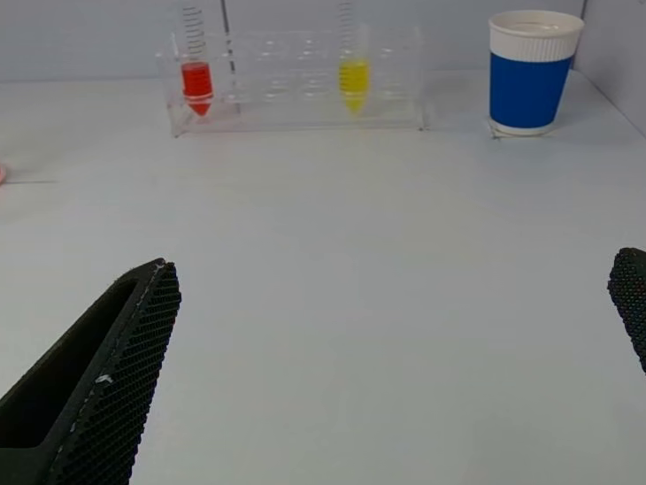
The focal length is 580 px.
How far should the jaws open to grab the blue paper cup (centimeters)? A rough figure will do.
6cm

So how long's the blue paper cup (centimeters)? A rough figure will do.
11cm

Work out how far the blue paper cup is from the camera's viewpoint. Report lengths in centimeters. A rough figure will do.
50cm

